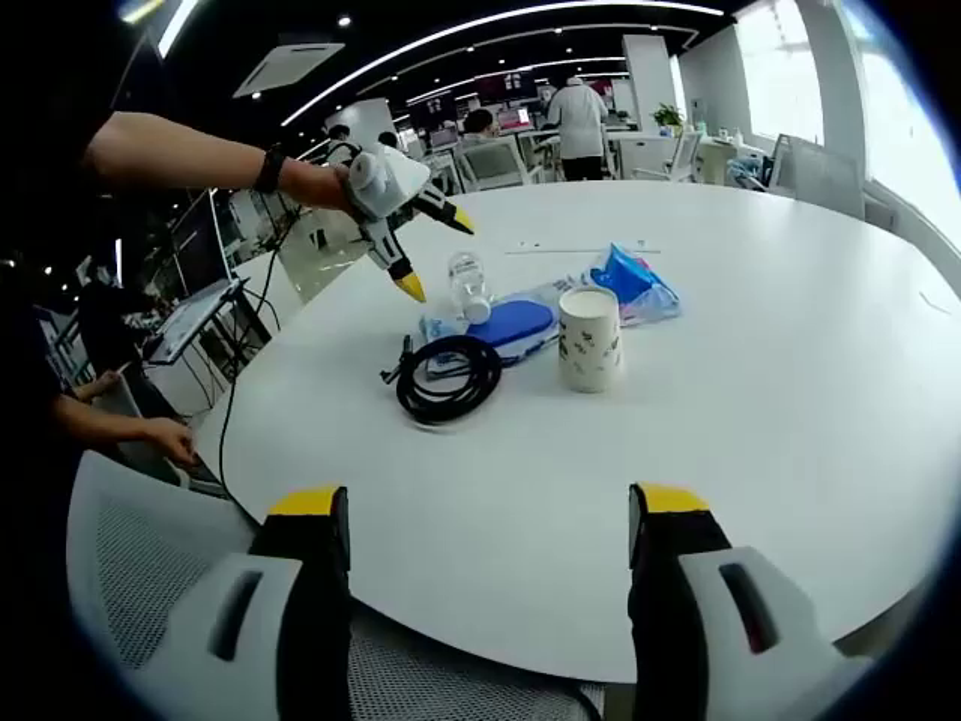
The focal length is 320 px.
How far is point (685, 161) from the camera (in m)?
1.533
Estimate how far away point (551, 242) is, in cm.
56.5
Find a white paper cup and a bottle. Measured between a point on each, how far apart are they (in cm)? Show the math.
White paper cup: at (589, 344), depth ≈ 26.2 cm
Bottle: at (466, 269), depth ≈ 42.4 cm
Difference across the image ≈ 15.8 cm
Depth difference = 42.4 - 26.2 = 16.2 cm
Distance = sqrt(difference across the image^2 + depth difference^2) = sqrt(15.8^2 + 16.2^2) = 22.6 cm
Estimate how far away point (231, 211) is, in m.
3.715
